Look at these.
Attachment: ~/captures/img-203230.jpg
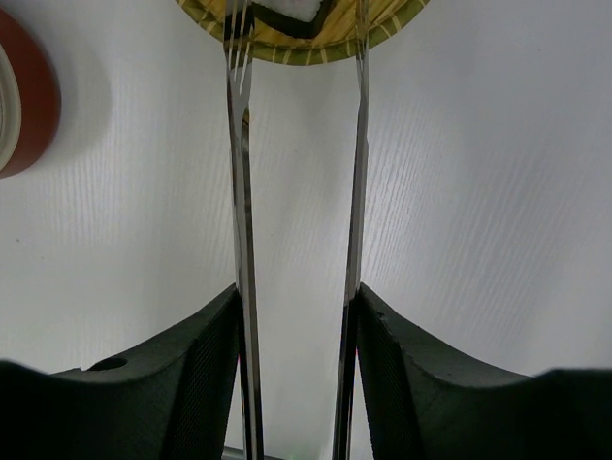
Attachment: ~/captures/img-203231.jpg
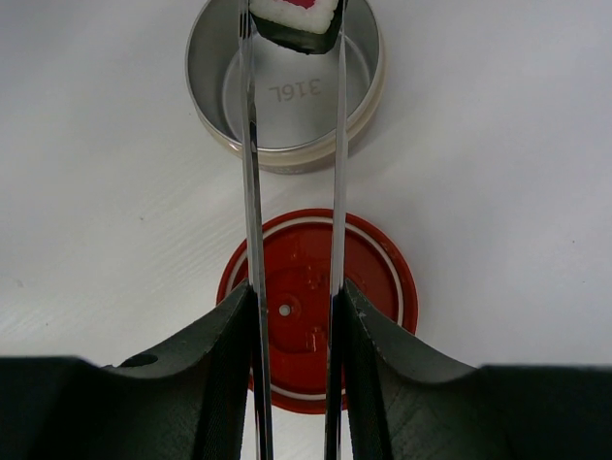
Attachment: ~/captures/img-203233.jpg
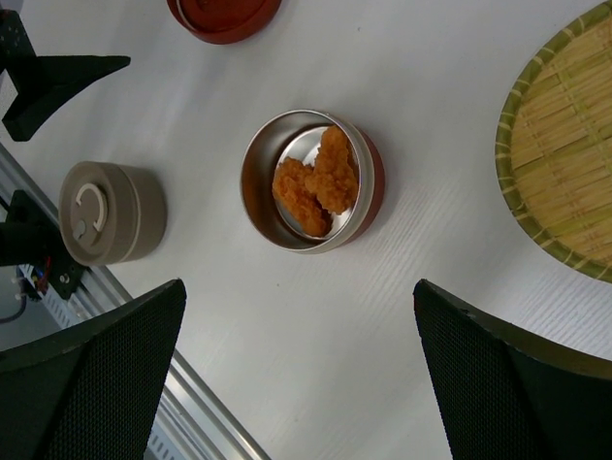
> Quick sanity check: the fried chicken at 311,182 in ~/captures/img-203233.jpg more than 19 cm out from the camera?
Yes.
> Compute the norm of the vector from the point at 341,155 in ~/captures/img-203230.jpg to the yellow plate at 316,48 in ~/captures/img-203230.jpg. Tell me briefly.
Straight line: 6.7 cm.
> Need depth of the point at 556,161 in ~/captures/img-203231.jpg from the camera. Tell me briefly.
23.6 cm or so.
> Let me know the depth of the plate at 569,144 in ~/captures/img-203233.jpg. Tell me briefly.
24.6 cm.
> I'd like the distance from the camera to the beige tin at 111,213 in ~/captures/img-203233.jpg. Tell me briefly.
The depth is 39.9 cm.
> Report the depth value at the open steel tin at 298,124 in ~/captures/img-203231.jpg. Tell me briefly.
The depth is 25.1 cm.
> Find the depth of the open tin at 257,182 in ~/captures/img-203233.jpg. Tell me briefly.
33.4 cm from the camera.
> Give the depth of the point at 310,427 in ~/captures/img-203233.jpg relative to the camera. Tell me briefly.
Its depth is about 36.2 cm.
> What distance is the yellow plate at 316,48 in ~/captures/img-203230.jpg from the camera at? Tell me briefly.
The depth is 21.4 cm.
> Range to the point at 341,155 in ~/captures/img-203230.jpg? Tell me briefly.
Close to 25.0 cm.
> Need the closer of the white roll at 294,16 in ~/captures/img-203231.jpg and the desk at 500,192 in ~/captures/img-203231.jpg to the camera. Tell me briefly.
Pretty sure it's the white roll.
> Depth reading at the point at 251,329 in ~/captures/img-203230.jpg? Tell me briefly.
It's 29.7 cm away.
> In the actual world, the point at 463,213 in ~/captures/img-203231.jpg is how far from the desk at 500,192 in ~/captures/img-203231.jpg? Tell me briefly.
Straight line: 2.7 cm.
